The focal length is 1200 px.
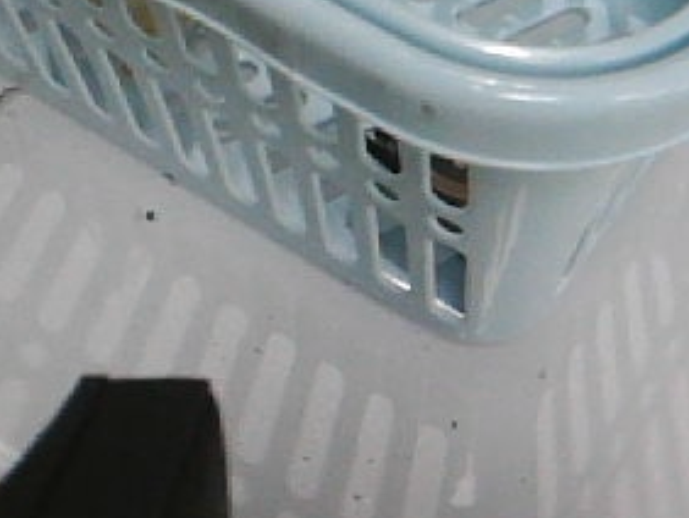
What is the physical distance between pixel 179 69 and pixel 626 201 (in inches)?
6.59

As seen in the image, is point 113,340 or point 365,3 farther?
point 113,340

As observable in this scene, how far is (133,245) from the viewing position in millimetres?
416

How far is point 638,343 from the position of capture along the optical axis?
394 mm

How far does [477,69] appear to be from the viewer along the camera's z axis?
0.216m

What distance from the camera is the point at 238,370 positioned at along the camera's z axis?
0.394m

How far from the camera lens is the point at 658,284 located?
403 millimetres

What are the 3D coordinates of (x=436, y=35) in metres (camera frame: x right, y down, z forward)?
(0.017, -0.041, 0.219)

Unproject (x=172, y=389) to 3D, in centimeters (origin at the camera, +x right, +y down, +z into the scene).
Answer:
(-1.5, 1.1, 11.0)

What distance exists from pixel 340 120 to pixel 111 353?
0.463 feet

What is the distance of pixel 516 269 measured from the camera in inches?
12.96

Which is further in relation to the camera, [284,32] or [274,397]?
[274,397]

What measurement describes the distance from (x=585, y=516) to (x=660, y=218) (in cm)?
10.9

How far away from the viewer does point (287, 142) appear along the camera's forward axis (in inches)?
13.00

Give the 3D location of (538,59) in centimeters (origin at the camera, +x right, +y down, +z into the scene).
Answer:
(3.5, -3.6, 21.7)

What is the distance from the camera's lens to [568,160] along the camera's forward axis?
0.225 meters

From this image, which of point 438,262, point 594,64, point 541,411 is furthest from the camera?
point 541,411

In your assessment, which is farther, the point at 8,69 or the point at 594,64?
the point at 8,69

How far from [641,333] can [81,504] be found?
322 mm

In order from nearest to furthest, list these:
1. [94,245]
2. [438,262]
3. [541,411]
[438,262] → [541,411] → [94,245]

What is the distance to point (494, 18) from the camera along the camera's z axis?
1.470 feet

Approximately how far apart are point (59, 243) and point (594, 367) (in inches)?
7.15

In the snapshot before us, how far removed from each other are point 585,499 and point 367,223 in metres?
0.110
